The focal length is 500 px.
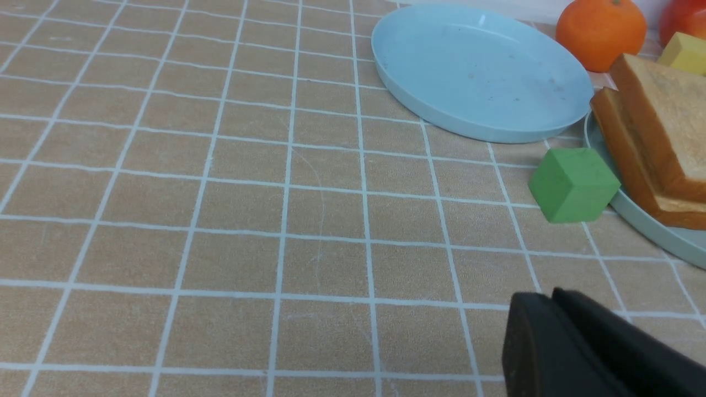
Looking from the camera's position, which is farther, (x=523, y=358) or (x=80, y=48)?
(x=80, y=48)

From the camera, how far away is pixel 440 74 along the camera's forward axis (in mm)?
413

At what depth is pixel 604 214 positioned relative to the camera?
0.33 meters

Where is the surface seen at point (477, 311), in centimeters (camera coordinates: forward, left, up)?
(25.7, -6.3, -5.5)

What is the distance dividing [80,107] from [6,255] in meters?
0.12

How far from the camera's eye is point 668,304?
284 mm

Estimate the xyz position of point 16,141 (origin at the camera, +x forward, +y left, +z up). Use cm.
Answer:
(28.4, 19.3, 3.6)

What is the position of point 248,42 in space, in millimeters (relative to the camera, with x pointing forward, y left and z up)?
(402, 87, 131)

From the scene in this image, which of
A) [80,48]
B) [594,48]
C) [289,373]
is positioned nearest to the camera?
[289,373]

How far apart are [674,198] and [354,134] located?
206mm

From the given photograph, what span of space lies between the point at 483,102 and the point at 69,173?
292 mm

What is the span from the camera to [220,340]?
8.73 inches

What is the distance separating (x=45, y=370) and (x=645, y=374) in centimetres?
21.1

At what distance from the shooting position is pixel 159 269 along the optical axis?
24.2 centimetres

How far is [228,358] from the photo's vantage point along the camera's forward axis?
21.7 cm

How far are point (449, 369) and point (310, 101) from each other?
21.4cm

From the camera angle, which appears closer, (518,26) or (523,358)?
(523,358)

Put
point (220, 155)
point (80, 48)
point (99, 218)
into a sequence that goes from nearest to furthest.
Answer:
1. point (99, 218)
2. point (220, 155)
3. point (80, 48)

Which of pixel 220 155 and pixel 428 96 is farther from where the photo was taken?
pixel 428 96

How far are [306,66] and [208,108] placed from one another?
94mm

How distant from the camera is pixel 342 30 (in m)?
0.44

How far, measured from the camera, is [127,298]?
0.23m

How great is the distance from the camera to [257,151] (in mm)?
313
